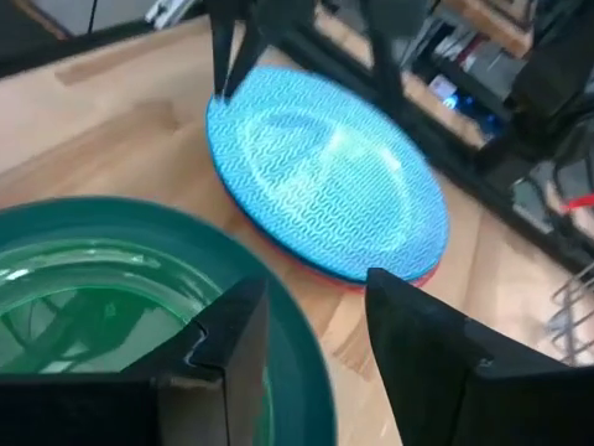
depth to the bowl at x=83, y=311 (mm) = 188
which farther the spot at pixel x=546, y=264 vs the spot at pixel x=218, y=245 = spot at pixel x=546, y=264
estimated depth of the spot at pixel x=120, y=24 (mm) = 354
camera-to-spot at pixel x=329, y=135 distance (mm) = 345
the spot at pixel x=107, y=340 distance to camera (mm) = 189
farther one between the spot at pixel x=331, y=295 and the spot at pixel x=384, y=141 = spot at pixel x=384, y=141
